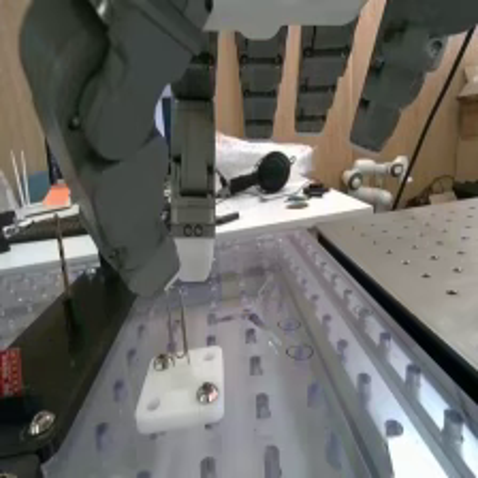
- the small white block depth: 5 inches
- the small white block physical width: 1 inch
